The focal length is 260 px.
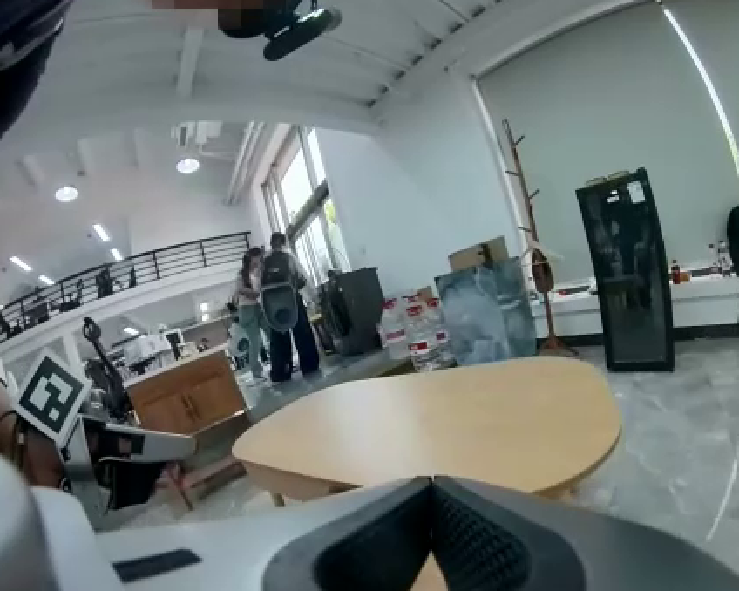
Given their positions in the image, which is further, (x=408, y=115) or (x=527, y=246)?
(x=408, y=115)

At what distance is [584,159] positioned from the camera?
154.1cm

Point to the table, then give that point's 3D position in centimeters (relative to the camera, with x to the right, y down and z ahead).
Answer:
[443, 415], at (14.6, 24.5, 48.3)

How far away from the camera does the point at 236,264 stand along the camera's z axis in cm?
734.4

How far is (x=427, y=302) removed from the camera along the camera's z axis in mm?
2270

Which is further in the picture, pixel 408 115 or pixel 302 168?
pixel 302 168

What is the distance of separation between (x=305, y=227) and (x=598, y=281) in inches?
207.97

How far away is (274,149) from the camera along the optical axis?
5959 millimetres

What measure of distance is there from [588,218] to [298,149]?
571.8 cm

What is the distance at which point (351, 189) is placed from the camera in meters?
3.611

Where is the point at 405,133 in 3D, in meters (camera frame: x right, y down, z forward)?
(0.316, -1.763, 2.703)

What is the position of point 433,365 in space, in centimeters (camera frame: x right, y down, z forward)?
(50.2, 55.8, 201.5)

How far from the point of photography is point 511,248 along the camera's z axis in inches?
79.85

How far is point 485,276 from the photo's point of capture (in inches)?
65.49

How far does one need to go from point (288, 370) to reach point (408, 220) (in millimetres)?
2037

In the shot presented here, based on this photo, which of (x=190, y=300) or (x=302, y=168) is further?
(x=190, y=300)

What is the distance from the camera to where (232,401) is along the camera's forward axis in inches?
55.92

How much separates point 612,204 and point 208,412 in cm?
244.6
